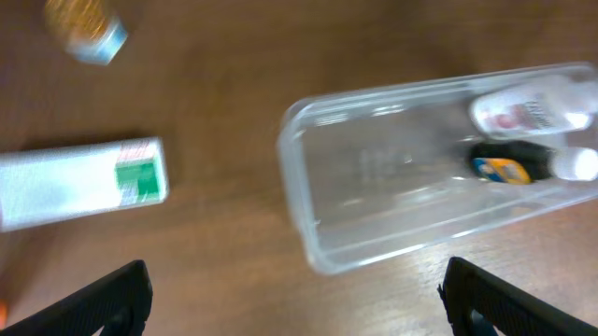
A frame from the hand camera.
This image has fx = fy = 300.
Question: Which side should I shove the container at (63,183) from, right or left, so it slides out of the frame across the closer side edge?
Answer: right

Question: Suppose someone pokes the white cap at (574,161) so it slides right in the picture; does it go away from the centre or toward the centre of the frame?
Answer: away from the centre

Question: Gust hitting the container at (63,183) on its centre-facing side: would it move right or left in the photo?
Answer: left

